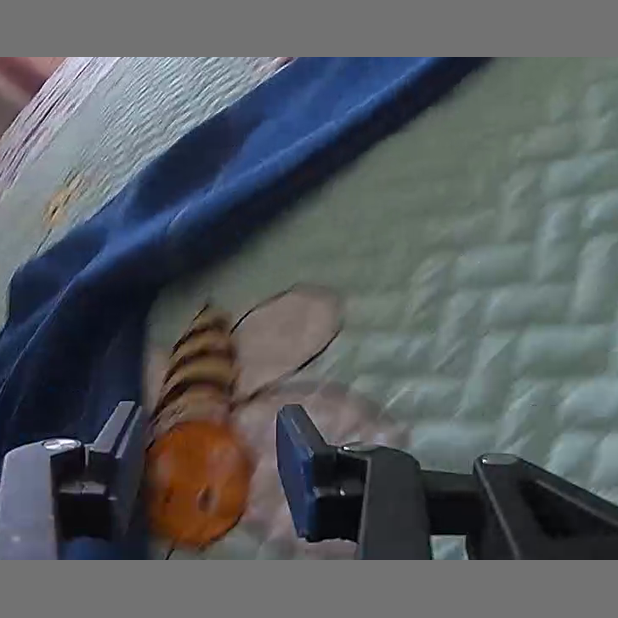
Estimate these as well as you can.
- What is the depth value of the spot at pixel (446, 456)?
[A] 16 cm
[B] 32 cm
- A
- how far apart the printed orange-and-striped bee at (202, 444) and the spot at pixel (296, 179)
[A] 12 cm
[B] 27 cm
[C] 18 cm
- A
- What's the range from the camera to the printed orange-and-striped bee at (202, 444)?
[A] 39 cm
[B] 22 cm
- B
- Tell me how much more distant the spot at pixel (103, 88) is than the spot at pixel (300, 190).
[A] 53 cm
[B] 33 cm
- A
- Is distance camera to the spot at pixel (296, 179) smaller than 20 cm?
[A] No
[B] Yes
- A
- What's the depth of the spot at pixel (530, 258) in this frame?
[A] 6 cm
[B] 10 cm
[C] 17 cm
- C
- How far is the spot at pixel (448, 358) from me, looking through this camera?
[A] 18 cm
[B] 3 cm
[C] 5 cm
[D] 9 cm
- A
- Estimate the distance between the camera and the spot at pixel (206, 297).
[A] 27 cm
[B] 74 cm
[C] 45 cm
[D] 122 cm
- A
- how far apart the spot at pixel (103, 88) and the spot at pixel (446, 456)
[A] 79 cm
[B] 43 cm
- A
